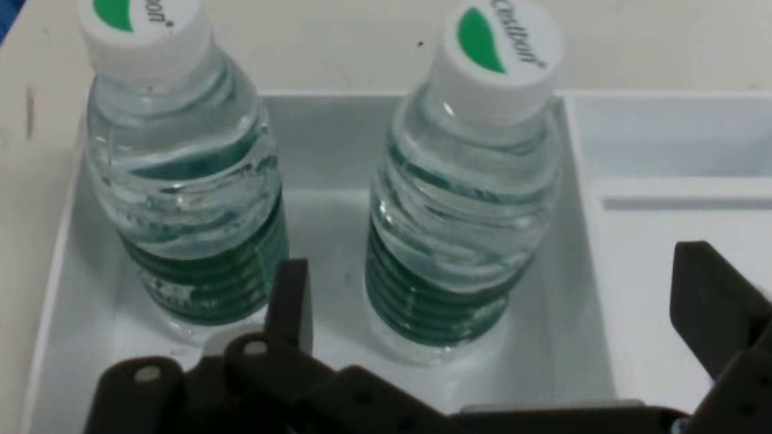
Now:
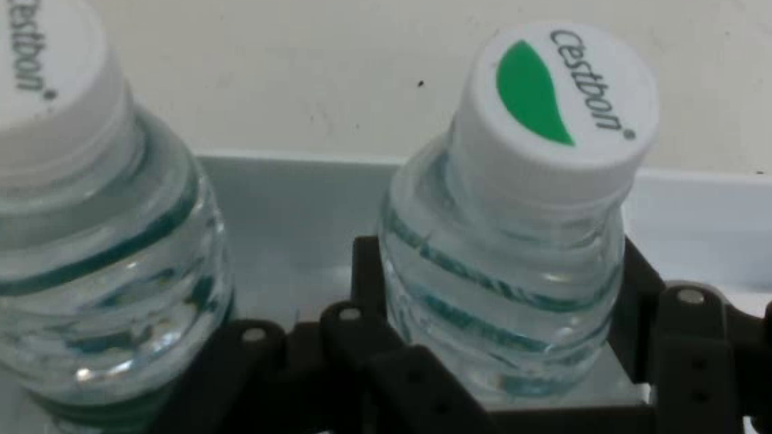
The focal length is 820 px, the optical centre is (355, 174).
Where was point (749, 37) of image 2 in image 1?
out of view
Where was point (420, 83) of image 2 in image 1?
[420, 43]
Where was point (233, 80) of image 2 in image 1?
[265, 49]
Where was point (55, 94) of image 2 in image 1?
[172, 24]
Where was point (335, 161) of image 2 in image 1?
[349, 95]
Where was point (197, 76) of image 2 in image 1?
[236, 47]
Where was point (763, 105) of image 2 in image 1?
[708, 46]
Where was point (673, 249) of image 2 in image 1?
[623, 158]
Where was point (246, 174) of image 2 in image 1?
[282, 110]
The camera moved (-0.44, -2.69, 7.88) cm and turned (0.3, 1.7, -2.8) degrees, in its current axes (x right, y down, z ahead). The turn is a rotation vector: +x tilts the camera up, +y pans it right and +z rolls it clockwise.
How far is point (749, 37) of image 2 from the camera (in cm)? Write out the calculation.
Same point in image 1: out of view, so can't triangulate
Estimated depth ~ 40.4 cm
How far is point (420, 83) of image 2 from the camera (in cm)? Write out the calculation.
Same point in image 1: (420, 43)
Lens distortion: small
Corrected for the turn = (420, 43) rotated by (-0.3, -1.7, 2.8) degrees = (402, 50)
Shift in y = 50 - 83 = -33 px
Pixels from centre = 50 - 174 = -124 px
Depth = (focal length * move down - pixels from centre * move ahead) / shift = (820 * (-2.69) - (-124) * 7.88) / (-33) = (-2205.8 - (-977.12)) / (-33) = -1228.68 / (-33) = 37.2 cm
